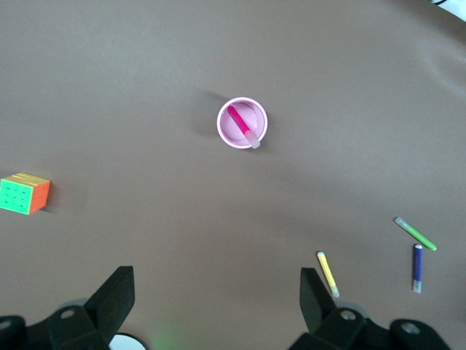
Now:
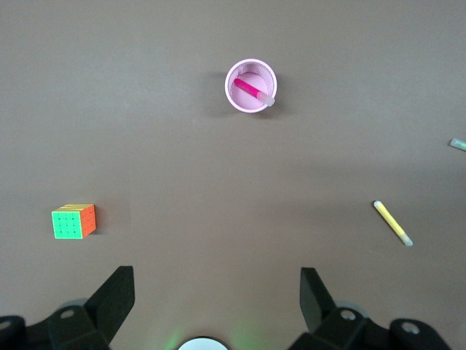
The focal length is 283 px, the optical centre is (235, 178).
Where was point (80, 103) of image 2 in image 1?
[65, 76]
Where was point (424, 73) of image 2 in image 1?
[393, 154]
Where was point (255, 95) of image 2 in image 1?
[244, 132]
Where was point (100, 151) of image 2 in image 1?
[72, 130]
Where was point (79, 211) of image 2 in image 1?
[33, 186]
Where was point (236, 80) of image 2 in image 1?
[230, 108]
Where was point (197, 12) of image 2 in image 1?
[213, 29]
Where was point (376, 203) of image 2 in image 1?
[320, 254]
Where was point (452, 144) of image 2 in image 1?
[396, 221]
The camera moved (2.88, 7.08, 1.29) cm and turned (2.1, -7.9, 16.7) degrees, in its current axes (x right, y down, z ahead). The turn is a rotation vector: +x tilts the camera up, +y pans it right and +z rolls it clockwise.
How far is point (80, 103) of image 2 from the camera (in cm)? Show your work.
Match in image 1: (65, 76)
Lens distortion: small
Without the rotation = (65, 76) rotated by (-2.1, 7.9, -16.7) degrees = (97, 138)
Disparity in y = 138 - 103 = 35 px
Pixels from centre = 138 - 178 = -40 px
Depth = (focal length × move down - pixels from centre × move ahead) / disparity = (283 × 7.08 - (-40) × 1.29) / 35 = (2003.64 - (-51.6)) / 35 = 2055.24 / 35 = 58.7 cm
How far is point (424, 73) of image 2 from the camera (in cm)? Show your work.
Match in image 1: (393, 154)
Lens distortion: small
Without the rotation = (393, 154) rotated by (-2.1, 7.9, -16.7) degrees = (433, 109)
Disparity in y = 109 - 73 = 36 px
Pixels from centre = 109 - 178 = -69 px
Depth = (focal length × move down - pixels from centre × move ahead) / disparity = (283 × 7.08 - (-69) × 1.29) / 36 = (2003.64 - (-89.01)) / 36 = 2092.65 / 36 = 58.1 cm
